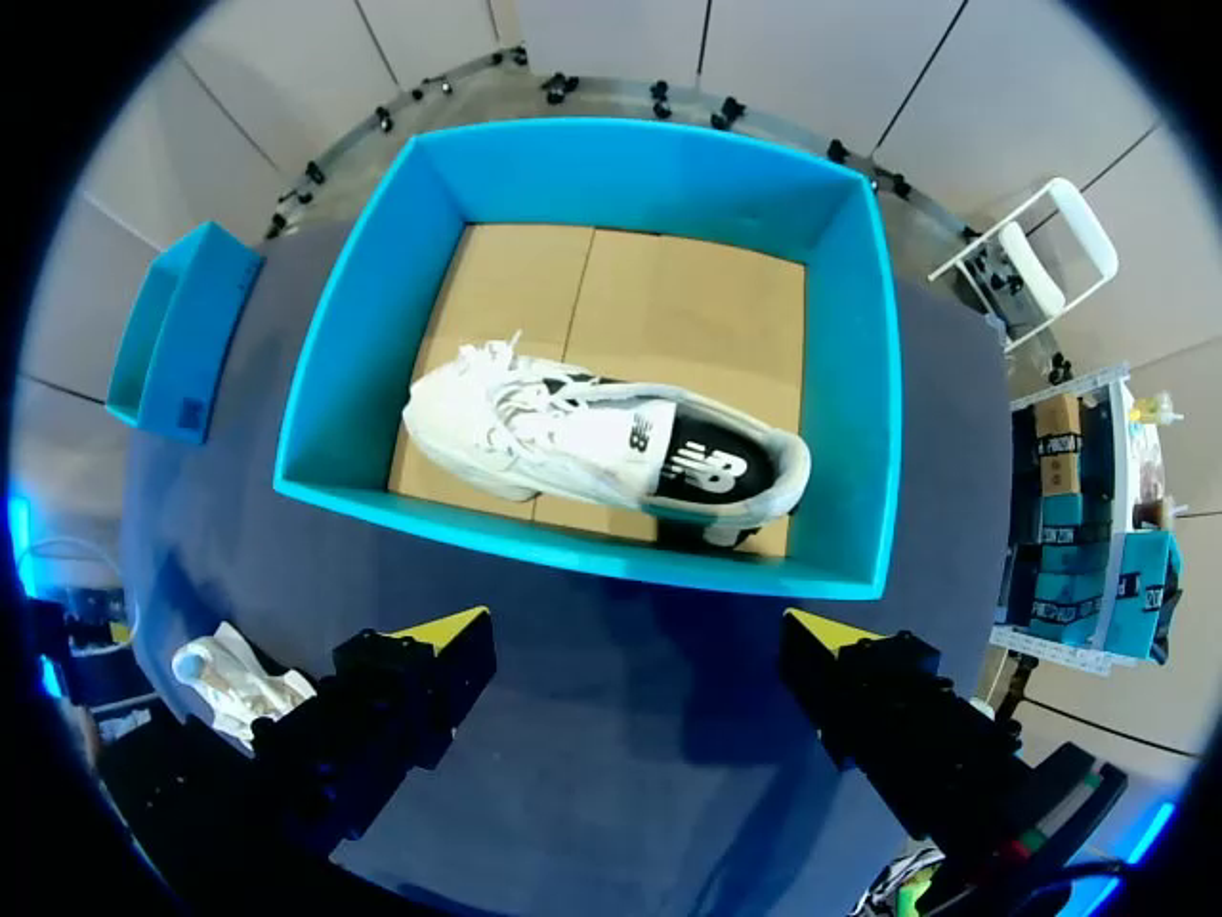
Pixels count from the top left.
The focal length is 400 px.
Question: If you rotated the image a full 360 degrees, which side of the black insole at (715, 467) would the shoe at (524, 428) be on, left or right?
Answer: left

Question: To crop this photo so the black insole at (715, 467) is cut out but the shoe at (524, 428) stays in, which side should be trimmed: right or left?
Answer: right

